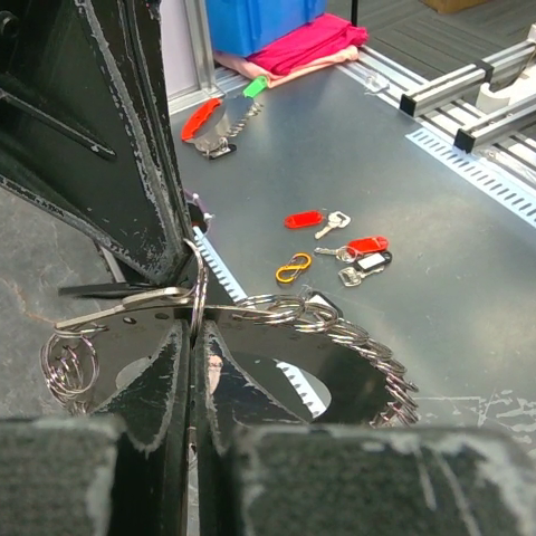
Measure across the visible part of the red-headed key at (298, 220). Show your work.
Real size ≈ 5.2 cm
Opposite edges: (284, 223), (323, 216)
Size in pixels = √((323 − 284)² + (223 − 216)²) = 40 px
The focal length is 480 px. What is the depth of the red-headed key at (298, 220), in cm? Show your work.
Depth = focal length × real size / size in pixels = 480 × 5.2 / 40 = 62.4 cm
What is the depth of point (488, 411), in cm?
43.8
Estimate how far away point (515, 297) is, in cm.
50.7
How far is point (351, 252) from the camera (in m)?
0.575
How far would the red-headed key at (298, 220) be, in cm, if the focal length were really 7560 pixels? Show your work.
Depth = focal length × real size / size in pixels = 7560 × 5.2 / 40 = 982.8 cm
